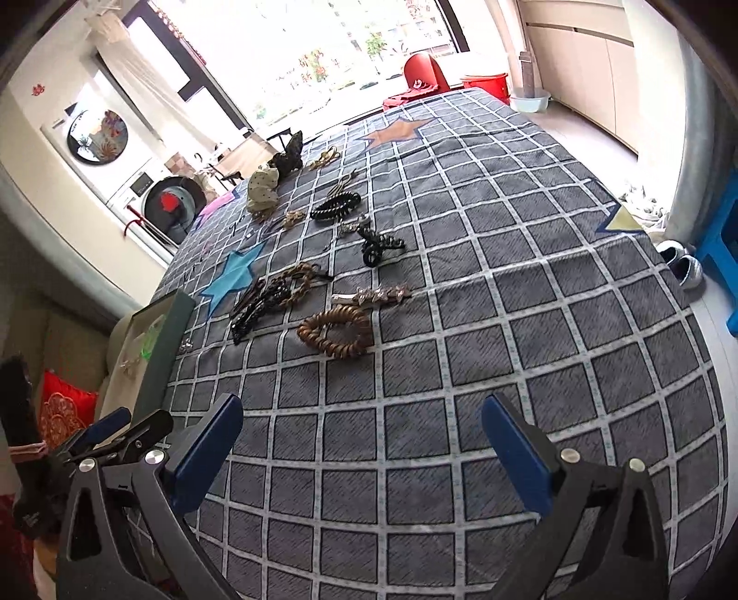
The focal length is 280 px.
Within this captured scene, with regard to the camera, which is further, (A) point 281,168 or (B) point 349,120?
(B) point 349,120

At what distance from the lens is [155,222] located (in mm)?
1382

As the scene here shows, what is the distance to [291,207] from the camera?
0.375 metres

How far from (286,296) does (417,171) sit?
0.659 ft

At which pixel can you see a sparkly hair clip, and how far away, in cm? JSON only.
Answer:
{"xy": [376, 294], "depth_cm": 20.8}

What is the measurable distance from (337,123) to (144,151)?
1468 millimetres

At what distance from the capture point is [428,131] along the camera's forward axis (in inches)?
13.67

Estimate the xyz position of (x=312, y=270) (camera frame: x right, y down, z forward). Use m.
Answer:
(-0.044, -0.041, 0.254)

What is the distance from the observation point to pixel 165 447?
0.233 metres

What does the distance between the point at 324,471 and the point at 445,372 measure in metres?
0.097

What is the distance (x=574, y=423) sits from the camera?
0.110 metres

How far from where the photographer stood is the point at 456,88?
1297mm

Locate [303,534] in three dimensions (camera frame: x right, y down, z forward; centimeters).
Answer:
(-3.6, 13.8, 13.7)

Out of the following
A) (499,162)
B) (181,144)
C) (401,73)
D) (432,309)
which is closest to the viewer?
(432,309)

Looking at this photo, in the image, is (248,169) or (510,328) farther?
(248,169)

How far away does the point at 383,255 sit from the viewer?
23.9cm

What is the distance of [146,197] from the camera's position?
130.7 cm

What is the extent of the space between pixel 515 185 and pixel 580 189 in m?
0.066
